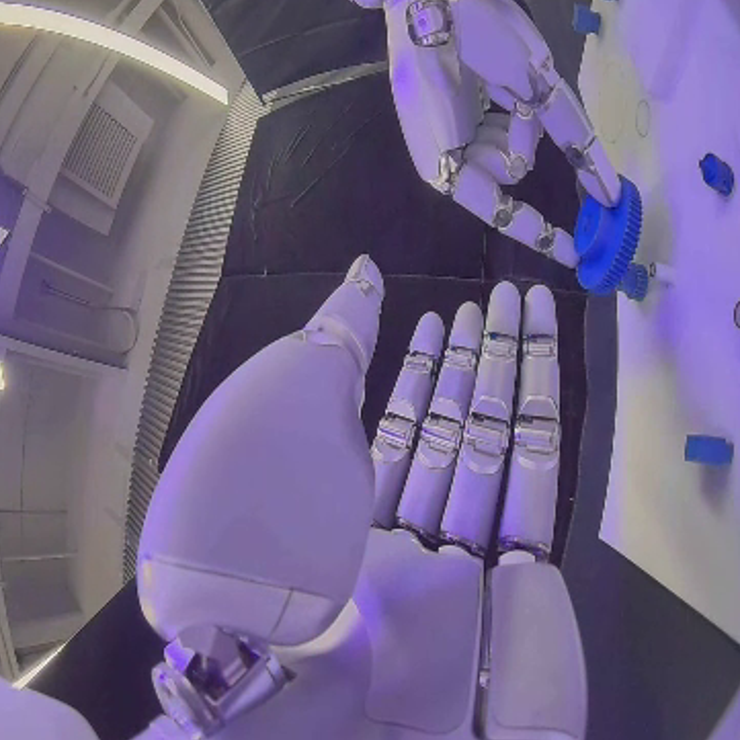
[request] what depth is the spot at pixel x=187, y=269 at
[reply] 114.3 centimeters
[request] Is the distance from the camera to the spot at pixel x=316, y=201 greater than the distance to the spot at pixel x=257, y=171?
[reply] No
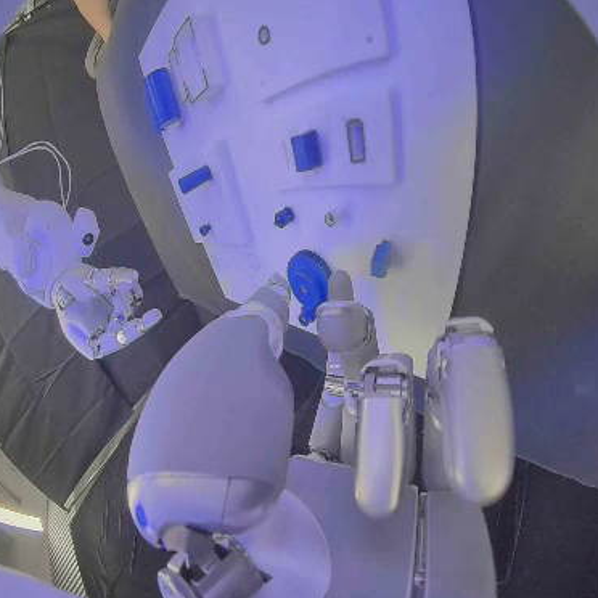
[request] what depth is the spot at pixel x=339, y=241 at
[reply] 20.0 centimeters
[request] Is the distance from the camera to the spot at pixel x=201, y=203 greater than the distance to the spot at pixel x=159, y=348?
[reply] No
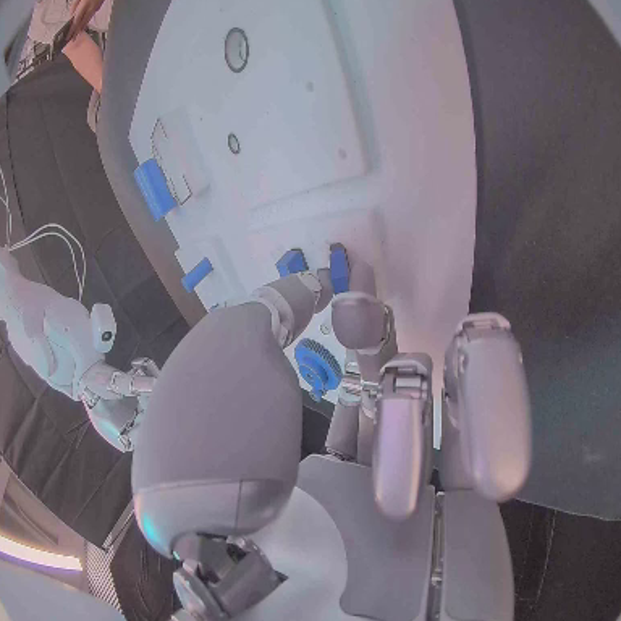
[request] what depth is the spot at pixel x=317, y=379 at
[reply] 22.7 centimeters
[request] Is the distance from the camera to the spot at pixel x=388, y=157 greater than the distance to the spot at pixel x=249, y=112?
[reply] No
